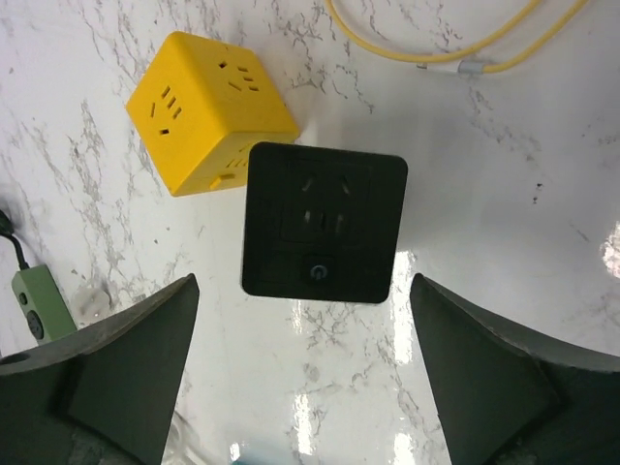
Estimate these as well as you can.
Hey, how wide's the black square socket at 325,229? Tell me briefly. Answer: 59 mm, roughly.
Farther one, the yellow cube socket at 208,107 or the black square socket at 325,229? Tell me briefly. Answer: The yellow cube socket is more distant.
